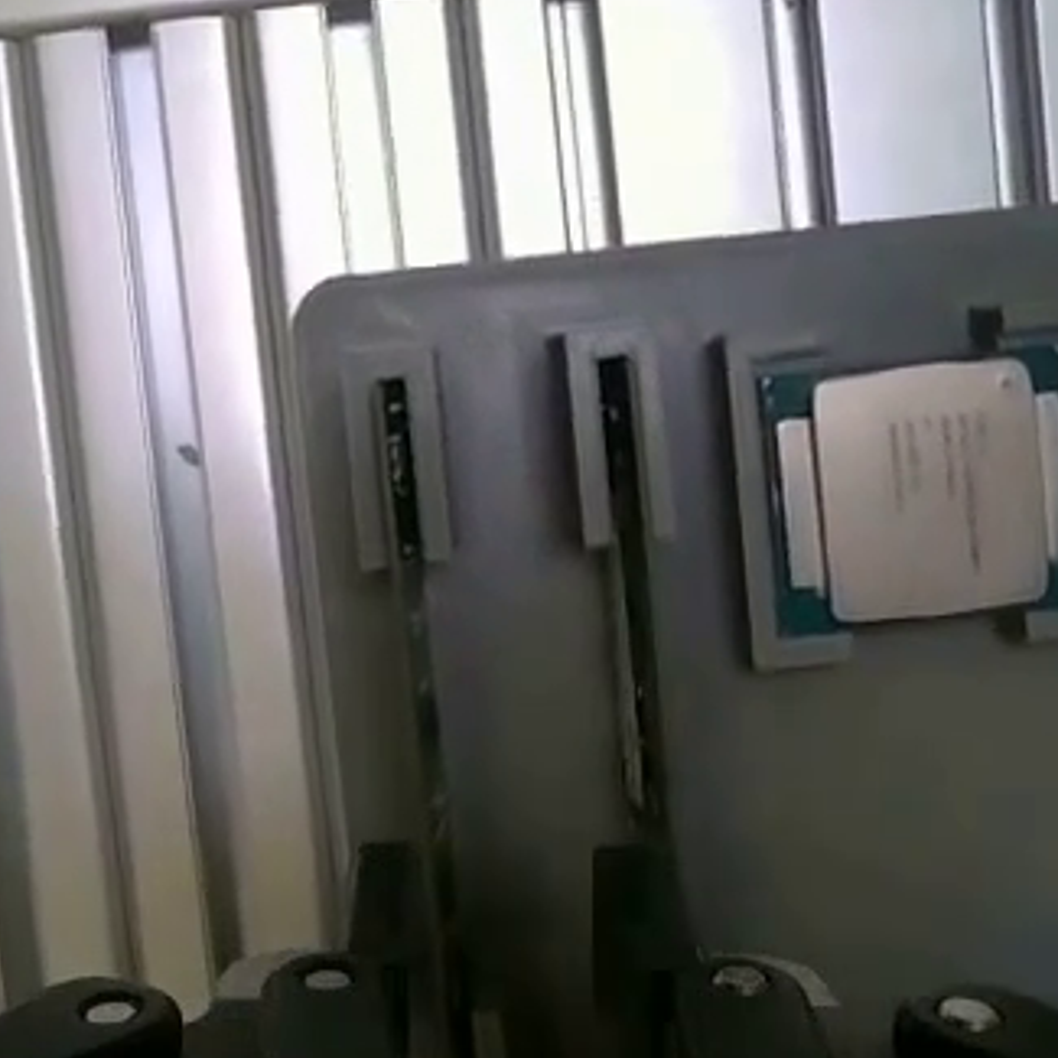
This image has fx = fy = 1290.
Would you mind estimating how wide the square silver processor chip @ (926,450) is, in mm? About 37 mm
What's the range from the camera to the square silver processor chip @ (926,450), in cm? About 21.4 cm
